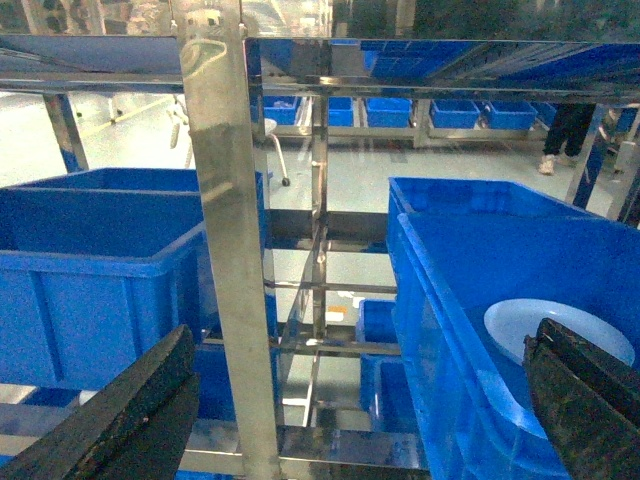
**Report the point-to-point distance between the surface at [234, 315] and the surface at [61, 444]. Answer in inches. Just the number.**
9.6

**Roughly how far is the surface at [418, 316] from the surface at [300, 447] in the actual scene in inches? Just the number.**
7.3

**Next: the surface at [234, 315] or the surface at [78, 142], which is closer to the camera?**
surface at [234, 315]

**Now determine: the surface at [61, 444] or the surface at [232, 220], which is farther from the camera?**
surface at [232, 220]

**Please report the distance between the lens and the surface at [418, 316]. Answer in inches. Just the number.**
17.7

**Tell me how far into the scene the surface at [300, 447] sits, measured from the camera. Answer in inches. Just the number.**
15.9

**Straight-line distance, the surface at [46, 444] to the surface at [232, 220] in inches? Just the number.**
8.2

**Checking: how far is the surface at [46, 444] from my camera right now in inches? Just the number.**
2.7

